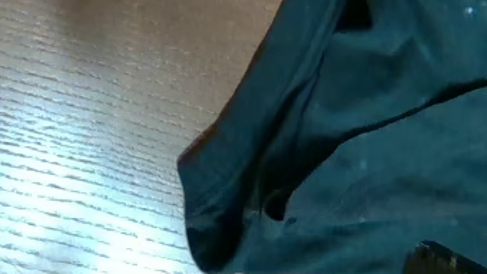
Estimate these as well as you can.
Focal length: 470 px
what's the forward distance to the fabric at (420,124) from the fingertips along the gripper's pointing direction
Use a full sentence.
Only counting the approach direction, the fabric at (420,124) is forward of the fingertip plane by 0.127 m.
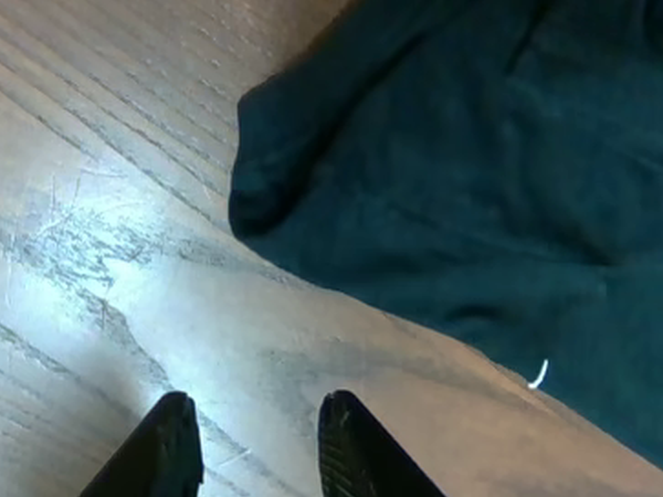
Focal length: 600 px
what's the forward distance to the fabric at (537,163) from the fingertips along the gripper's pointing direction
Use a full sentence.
Only counting the approach direction, the fabric at (537,163) is forward of the fingertip plane by 0.120 m.
